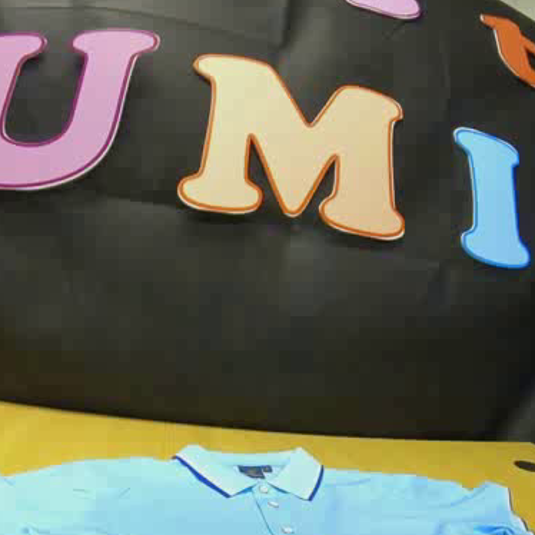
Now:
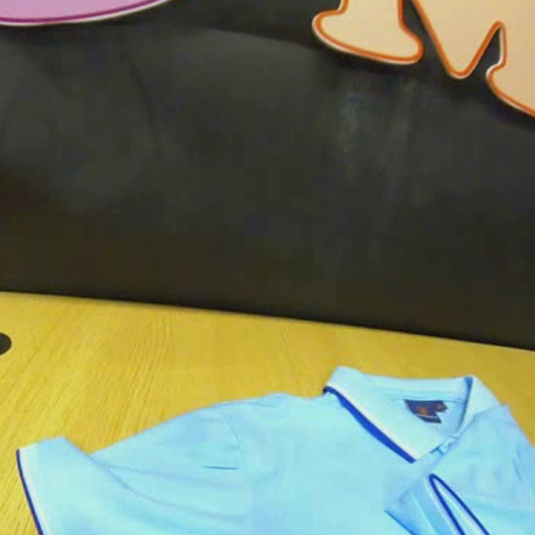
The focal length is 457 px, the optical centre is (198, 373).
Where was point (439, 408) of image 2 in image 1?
[266, 470]
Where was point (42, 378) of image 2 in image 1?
out of view
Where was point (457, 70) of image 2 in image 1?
[291, 210]
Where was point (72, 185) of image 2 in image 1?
[16, 315]
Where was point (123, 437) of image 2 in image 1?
[26, 474]
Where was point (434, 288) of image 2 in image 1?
[292, 388]
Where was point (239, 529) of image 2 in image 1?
[82, 518]
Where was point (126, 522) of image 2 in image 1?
[12, 507]
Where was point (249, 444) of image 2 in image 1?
[108, 482]
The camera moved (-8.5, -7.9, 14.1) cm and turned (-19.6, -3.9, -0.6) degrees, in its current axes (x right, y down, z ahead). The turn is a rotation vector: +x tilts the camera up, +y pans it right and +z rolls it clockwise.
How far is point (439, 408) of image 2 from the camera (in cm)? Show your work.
In image 1: (266, 470)
Lens distortion: too large to triangulate
Depth by eye: about 33.8 cm
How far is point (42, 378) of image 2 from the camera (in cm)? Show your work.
In image 1: out of view, so can't triangulate
Depth by eye: about 32.1 cm
